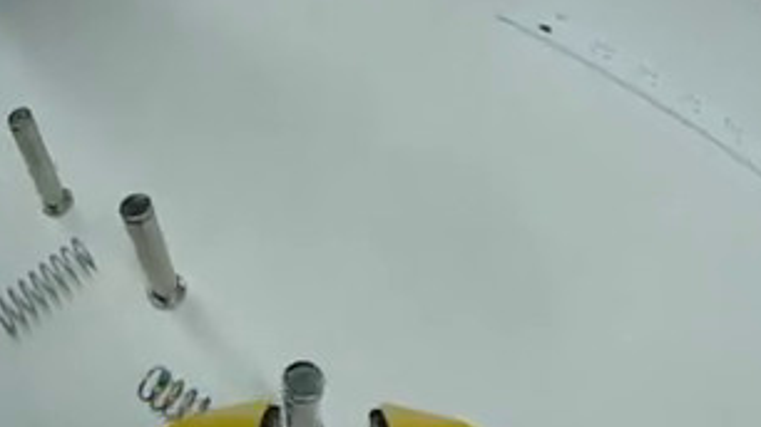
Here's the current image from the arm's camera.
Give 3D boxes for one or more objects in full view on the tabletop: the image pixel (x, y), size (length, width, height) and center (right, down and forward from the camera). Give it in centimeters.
metal pin: [165, 289], [1.4, 0.9, 5.9], [-8.3, 1.9, 18.5] cm

